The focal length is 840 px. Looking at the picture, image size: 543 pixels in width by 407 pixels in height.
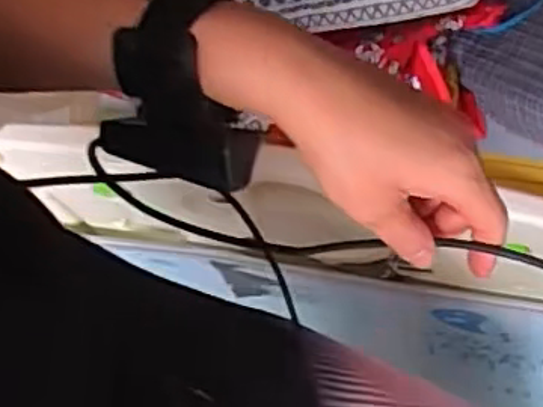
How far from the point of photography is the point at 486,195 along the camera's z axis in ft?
1.361

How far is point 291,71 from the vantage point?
1.292ft

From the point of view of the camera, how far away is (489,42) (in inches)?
36.44

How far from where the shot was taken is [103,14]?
40.0cm

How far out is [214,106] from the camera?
0.423 meters

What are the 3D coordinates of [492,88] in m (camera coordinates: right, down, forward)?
(0.239, -0.126, 0.896)

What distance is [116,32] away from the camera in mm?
401

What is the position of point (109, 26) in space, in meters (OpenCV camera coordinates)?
(-0.068, -0.079, 0.403)

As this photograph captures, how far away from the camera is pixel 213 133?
427mm

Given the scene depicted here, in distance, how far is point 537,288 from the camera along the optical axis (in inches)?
43.72

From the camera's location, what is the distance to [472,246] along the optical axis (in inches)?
17.48
